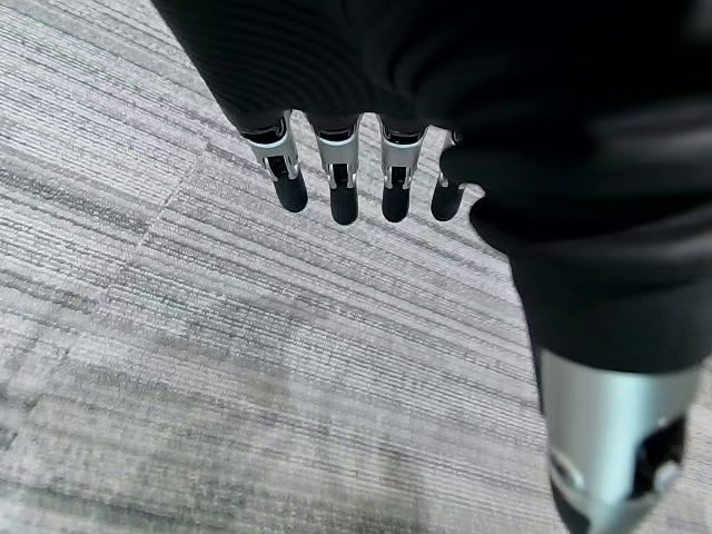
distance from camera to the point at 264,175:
0.422 m.
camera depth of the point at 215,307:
0.335 m.
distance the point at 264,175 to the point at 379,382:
0.279 m.
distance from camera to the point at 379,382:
0.378 m.
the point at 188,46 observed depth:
0.077 m.
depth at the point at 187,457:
0.280 m.
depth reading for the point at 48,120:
0.337 m.
